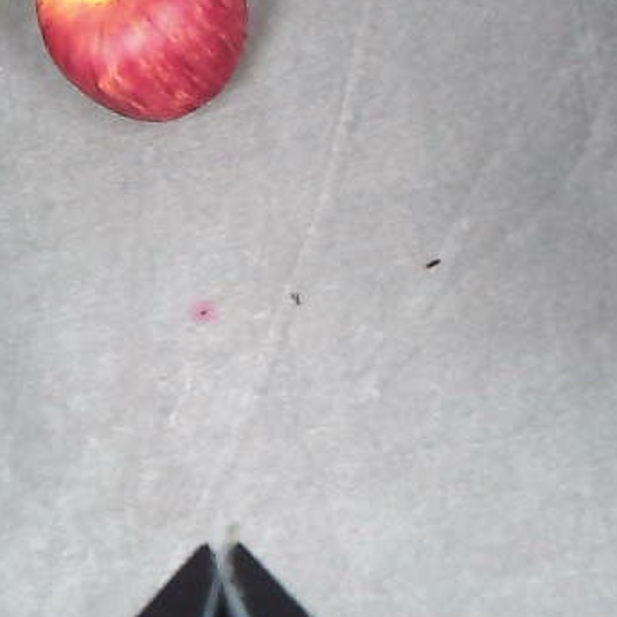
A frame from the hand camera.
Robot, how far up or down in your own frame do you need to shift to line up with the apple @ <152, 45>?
up 3 inches
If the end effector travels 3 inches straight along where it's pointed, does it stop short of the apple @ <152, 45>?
yes
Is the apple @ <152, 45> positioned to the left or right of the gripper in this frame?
left
